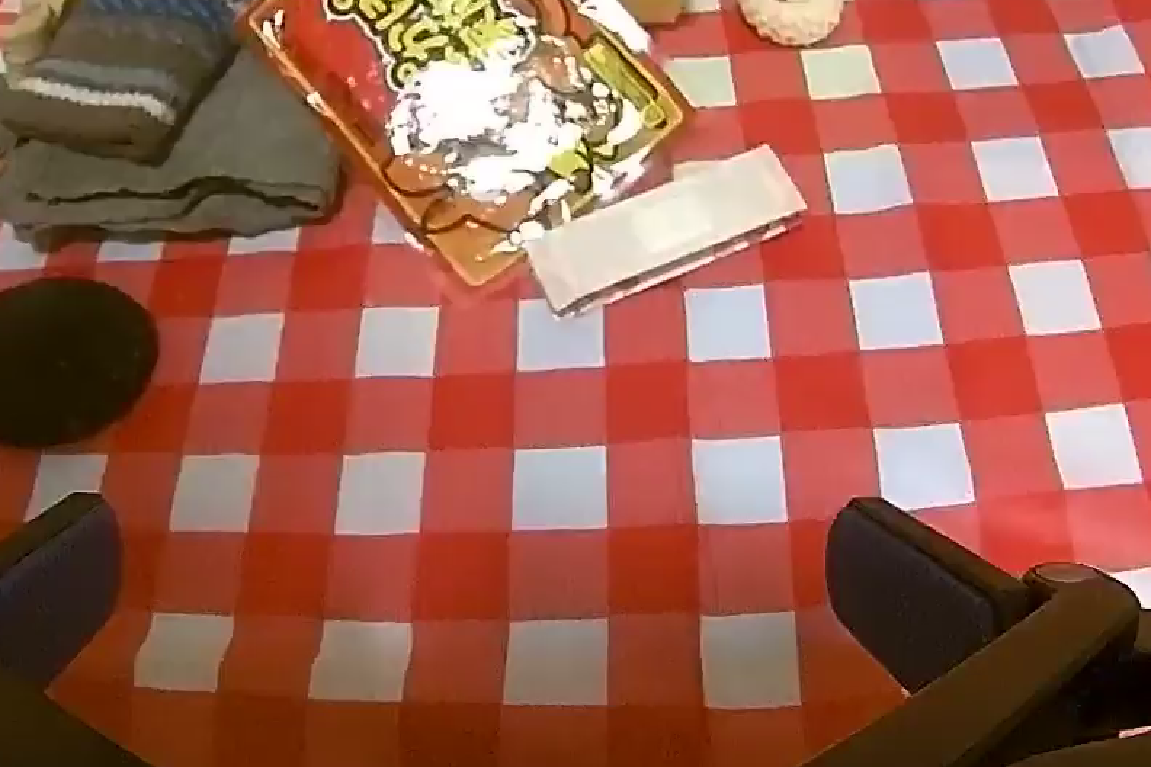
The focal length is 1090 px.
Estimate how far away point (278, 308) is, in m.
0.38
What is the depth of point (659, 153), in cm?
37.7
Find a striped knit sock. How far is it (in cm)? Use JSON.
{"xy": [141, 25], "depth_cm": 40.0}
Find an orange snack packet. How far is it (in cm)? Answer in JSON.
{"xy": [461, 69], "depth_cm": 38.0}
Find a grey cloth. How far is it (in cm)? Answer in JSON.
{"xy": [185, 170], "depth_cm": 38.7}
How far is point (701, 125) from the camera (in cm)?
39.3
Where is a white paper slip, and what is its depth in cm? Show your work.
Pixel: (664, 230)
Opposite edges: (536, 281), (788, 176)
Apparent size = √((788 − 536)² + (281 − 176)²) = 273 px
True size ≈ 9.1 cm
Distance = focal length × true size / apparent size = 1090 × 9.1 / 273 = 36.3 cm
